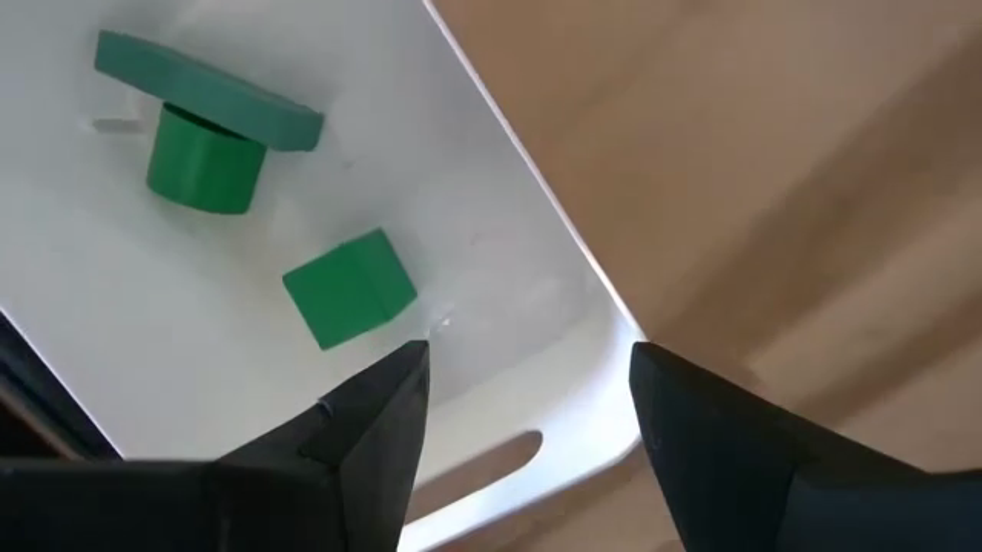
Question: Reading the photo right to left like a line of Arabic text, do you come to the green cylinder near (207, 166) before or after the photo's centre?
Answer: After.

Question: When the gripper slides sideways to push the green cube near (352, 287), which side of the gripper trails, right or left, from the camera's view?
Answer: Right.

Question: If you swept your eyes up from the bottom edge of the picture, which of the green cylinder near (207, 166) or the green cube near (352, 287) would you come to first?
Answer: The green cube.

